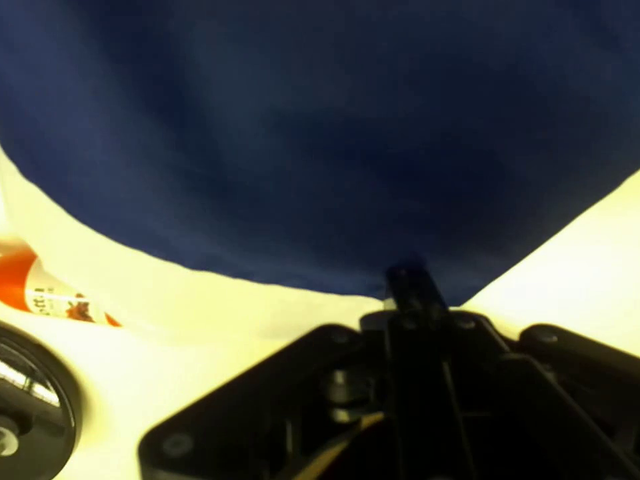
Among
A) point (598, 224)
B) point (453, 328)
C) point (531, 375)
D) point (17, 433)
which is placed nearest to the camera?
point (531, 375)

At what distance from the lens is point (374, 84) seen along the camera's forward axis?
140 millimetres

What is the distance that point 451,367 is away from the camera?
11.6 centimetres

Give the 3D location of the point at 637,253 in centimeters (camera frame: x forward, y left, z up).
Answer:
(19.9, -12.8, -0.5)

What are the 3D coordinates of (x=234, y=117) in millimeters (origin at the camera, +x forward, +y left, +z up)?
(149, 26, 37)

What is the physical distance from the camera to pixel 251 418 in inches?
3.65

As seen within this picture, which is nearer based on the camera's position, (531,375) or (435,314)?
(531,375)

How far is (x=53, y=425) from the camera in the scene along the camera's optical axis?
301 mm

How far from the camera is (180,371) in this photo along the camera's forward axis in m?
0.288

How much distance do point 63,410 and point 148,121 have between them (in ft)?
0.755

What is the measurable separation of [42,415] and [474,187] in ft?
0.950

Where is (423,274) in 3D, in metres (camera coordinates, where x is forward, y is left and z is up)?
(0.160, -0.034, -0.011)

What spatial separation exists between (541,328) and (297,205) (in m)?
0.080

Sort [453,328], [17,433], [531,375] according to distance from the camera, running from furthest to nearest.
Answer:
[17,433] > [453,328] > [531,375]

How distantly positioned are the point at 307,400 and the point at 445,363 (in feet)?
0.102

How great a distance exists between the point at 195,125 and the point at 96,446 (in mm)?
293

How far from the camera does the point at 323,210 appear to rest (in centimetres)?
16.0

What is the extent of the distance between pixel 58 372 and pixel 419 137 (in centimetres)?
26.5

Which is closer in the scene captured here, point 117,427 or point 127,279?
point 127,279

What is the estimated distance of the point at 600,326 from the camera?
0.729 ft

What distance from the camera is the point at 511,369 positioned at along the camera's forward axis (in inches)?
3.93

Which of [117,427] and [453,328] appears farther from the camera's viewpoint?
[117,427]

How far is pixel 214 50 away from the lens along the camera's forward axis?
13.9 centimetres
